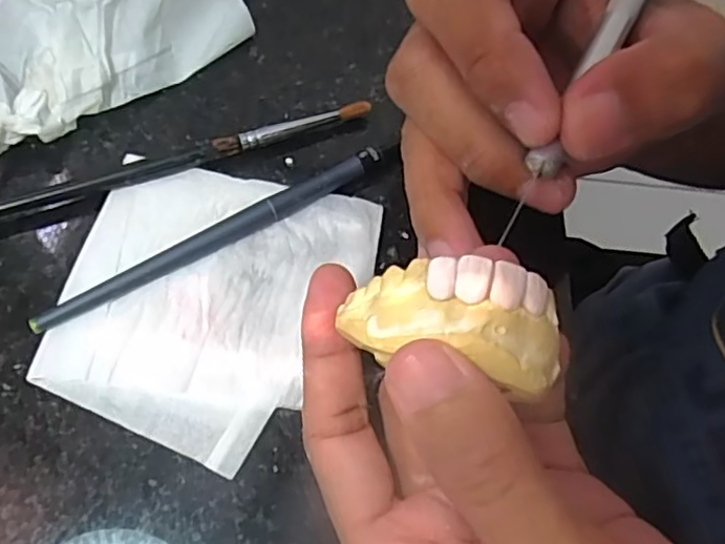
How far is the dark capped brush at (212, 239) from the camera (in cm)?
21.6
